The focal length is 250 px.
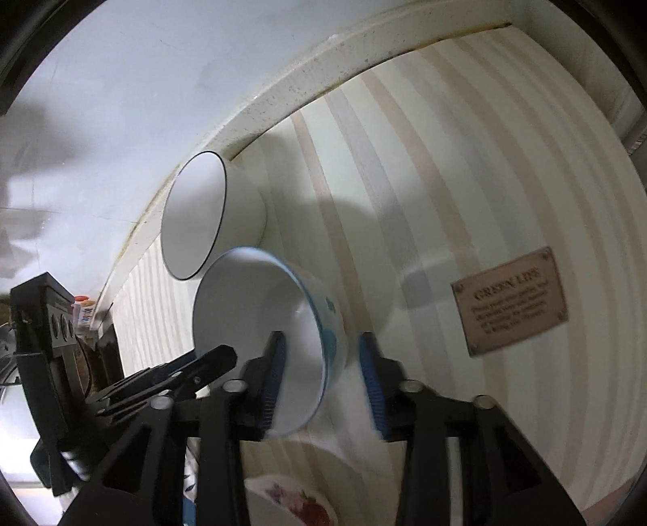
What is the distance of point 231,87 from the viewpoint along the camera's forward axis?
0.165 meters

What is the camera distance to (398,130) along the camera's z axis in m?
0.154

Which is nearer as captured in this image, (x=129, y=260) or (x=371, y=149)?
(x=371, y=149)

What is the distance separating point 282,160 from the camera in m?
0.205

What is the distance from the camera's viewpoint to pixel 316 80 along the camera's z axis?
0.174 metres

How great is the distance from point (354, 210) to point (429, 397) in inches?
5.24

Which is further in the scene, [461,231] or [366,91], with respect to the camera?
[366,91]

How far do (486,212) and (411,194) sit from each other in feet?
0.170

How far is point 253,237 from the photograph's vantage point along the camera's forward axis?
0.192m

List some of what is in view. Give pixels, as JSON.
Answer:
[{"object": "flower-patterned dish", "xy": [291, 502]}]

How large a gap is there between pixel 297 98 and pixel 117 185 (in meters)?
0.236

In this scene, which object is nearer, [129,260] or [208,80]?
[208,80]

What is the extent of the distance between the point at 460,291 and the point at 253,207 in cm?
15.9

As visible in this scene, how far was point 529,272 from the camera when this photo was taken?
111mm

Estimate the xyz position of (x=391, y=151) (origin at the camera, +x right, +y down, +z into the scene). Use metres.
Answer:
(0.050, -0.088, 0.157)

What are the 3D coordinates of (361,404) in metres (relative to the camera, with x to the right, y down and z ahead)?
(0.029, 0.095, 0.162)

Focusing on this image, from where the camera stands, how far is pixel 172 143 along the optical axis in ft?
0.657

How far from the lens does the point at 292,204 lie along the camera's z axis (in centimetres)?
19.7
